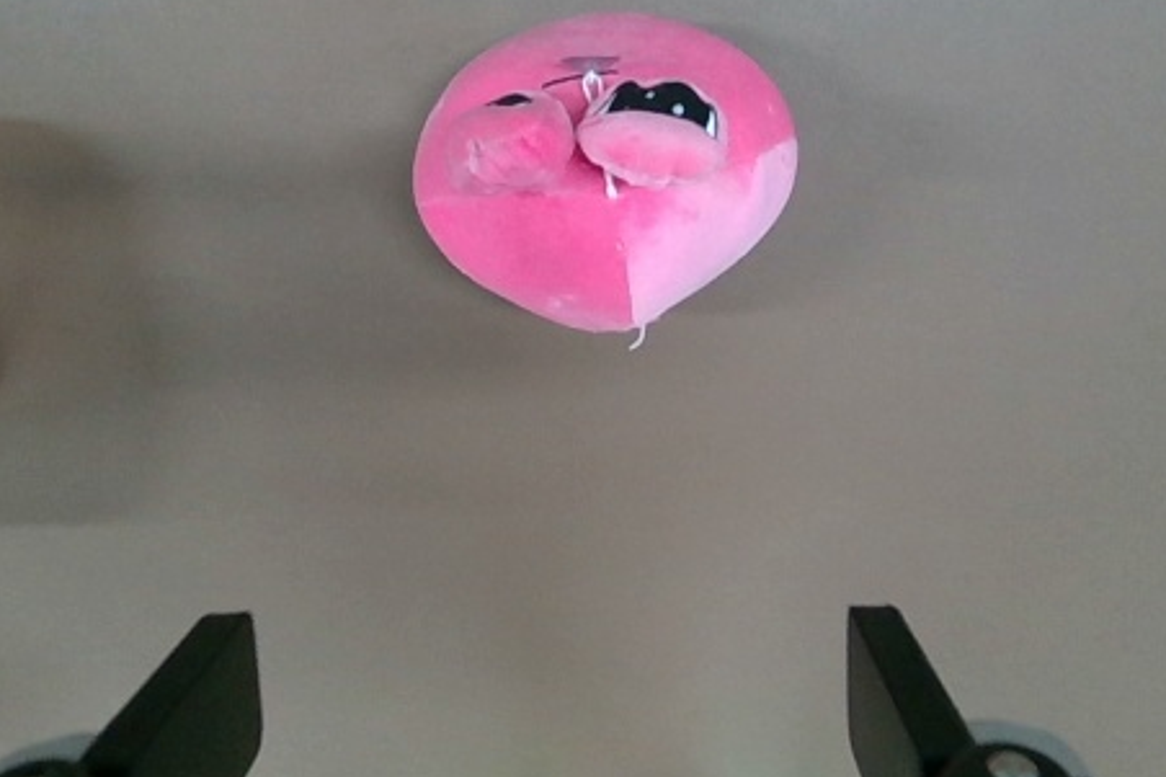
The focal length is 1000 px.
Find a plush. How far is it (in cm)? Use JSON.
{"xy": [604, 158], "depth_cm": 38.4}
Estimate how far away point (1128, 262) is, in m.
0.56
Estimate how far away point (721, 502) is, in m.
0.61
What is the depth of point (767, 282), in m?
0.57
